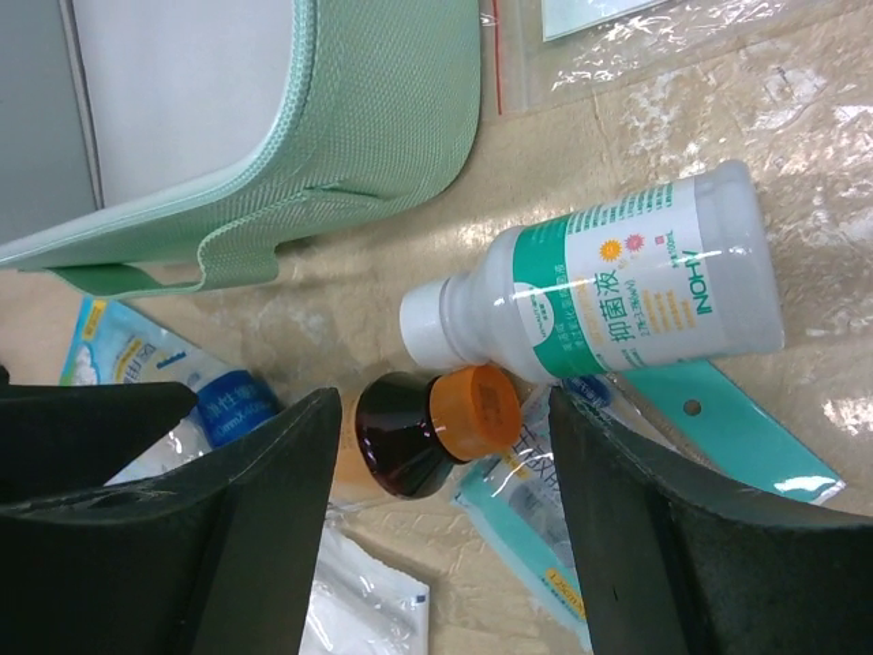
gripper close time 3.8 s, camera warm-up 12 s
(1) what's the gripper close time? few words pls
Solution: 3.8 s
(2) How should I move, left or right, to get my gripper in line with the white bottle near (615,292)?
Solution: Should be right.
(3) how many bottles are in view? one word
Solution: Two
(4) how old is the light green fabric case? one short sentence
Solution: Can't tell the case's age from a photo.
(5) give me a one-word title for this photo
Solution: Supplies
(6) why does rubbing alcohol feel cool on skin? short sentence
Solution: It evaporates quickly and takes heat away from the skin.
